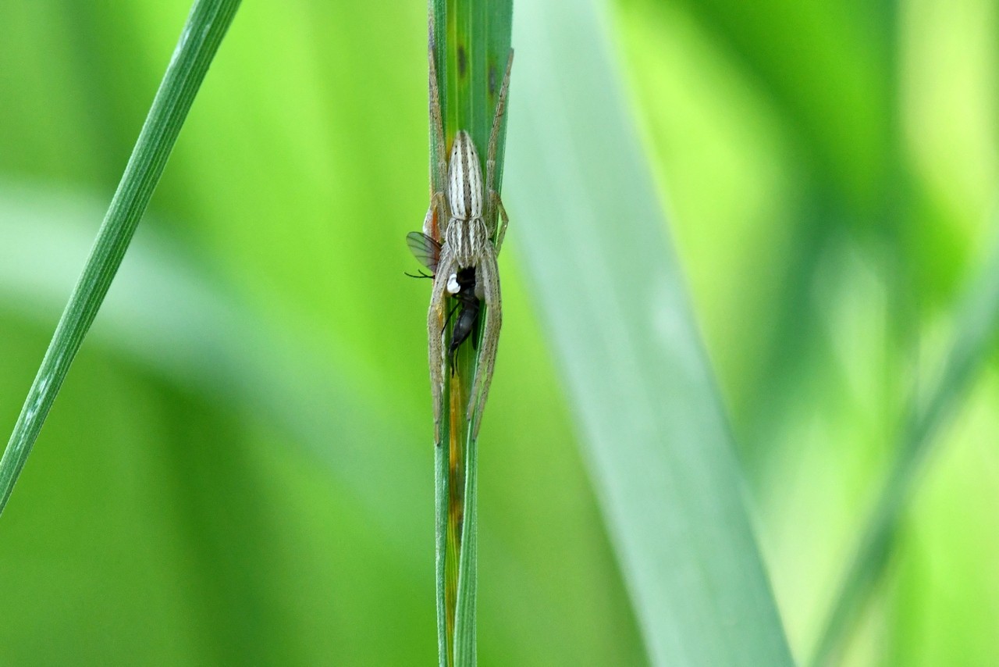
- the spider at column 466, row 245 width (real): 0.2 inches.
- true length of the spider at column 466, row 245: 1.0 inches.
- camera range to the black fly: 2.4 inches.
